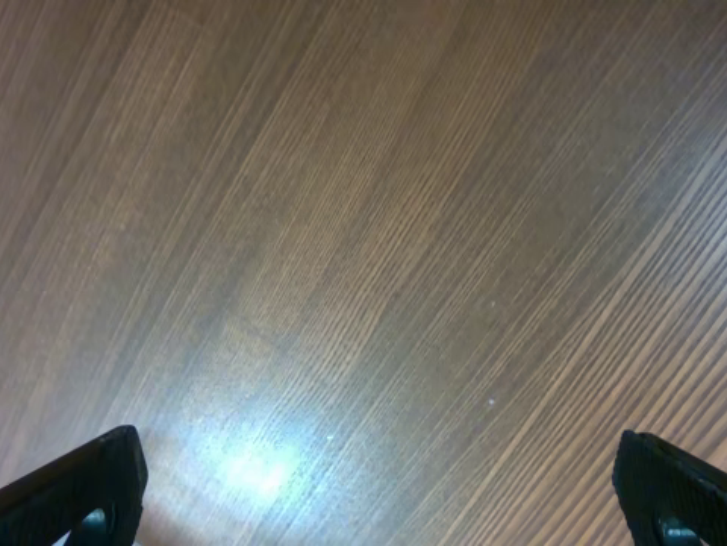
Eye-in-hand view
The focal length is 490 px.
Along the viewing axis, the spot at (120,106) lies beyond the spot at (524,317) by 54 mm.
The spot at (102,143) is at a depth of 382 mm.
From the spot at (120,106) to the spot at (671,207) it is 390 mm.
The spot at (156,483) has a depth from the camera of 406 mm.
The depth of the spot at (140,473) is 97 mm.
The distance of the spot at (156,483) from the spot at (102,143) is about 271 mm.
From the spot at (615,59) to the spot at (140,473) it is 325 mm.
